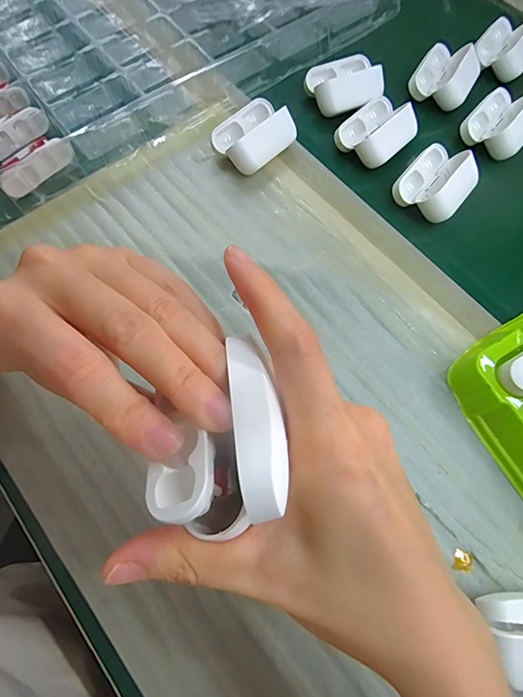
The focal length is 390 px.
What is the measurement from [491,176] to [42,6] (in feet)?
1.533

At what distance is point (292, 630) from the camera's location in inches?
8.63

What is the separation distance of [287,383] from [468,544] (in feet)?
0.650

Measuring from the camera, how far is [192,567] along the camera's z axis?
11.8 cm

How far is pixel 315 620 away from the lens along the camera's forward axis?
117 millimetres

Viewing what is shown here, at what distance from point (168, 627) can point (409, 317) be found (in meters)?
0.253

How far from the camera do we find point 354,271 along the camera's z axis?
299 millimetres

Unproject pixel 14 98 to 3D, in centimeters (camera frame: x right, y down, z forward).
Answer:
(-21.9, -22.2, 34.3)

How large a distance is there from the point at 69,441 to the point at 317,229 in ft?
0.783

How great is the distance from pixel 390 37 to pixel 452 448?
0.468 meters

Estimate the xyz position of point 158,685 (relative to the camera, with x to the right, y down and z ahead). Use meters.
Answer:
(-0.057, 0.186, 0.213)

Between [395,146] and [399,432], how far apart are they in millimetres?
246

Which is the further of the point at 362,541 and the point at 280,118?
the point at 280,118

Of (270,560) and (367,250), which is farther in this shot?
(367,250)

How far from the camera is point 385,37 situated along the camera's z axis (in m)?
0.447

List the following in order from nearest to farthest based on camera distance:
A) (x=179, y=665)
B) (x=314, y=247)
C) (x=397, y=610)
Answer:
1. (x=397, y=610)
2. (x=179, y=665)
3. (x=314, y=247)

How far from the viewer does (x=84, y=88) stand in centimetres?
36.2

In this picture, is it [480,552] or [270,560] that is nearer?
[270,560]

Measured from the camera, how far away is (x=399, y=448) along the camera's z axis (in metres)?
0.255

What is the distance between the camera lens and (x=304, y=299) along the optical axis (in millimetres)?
289

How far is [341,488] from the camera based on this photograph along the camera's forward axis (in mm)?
116

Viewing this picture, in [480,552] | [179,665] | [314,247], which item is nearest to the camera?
[179,665]

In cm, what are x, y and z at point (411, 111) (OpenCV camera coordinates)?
(13.0, -20.6, 33.5)
